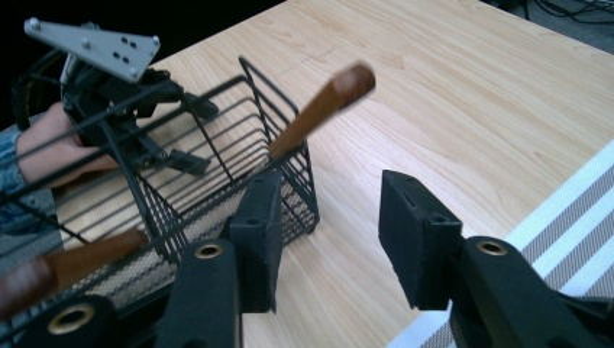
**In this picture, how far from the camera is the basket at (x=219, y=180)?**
About 322 millimeters.

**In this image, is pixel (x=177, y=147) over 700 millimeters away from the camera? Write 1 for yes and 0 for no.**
0

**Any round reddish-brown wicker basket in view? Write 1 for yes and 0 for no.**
0

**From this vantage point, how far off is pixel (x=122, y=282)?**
About 267 millimeters.

